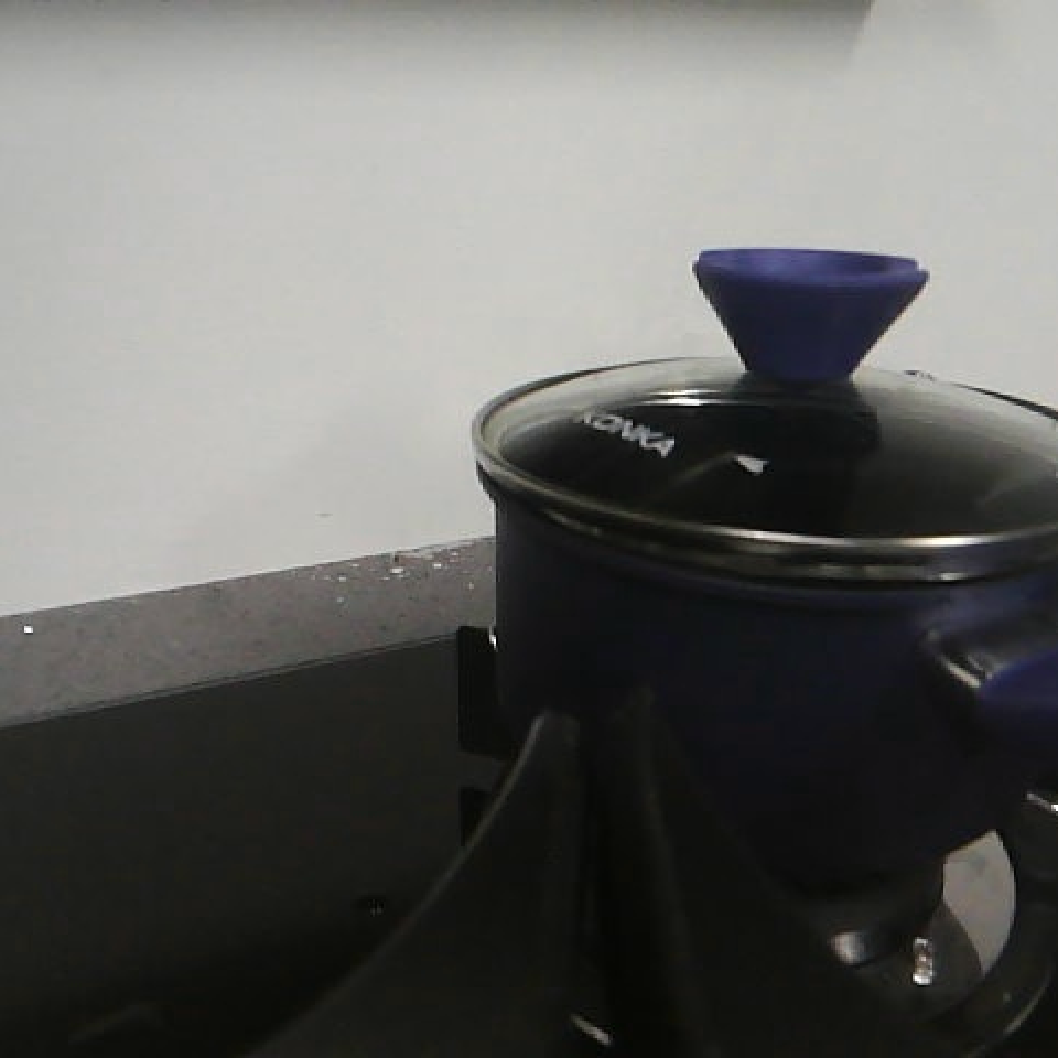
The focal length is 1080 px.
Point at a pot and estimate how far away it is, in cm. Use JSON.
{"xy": [801, 545], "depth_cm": 21.7}
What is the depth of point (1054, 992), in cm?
29.4
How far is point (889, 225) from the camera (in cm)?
59.7
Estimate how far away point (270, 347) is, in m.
0.482
